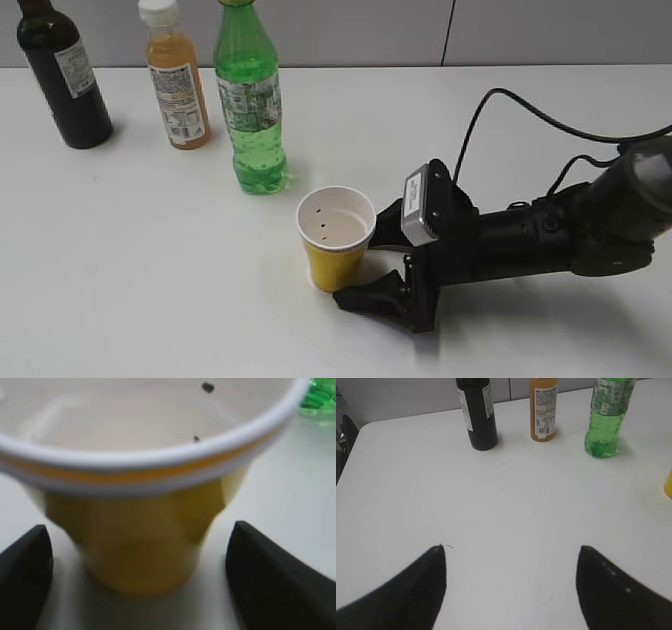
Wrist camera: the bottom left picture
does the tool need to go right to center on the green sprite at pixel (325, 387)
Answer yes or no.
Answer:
Yes
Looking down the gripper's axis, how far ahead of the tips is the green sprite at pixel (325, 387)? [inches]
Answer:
3.2 inches
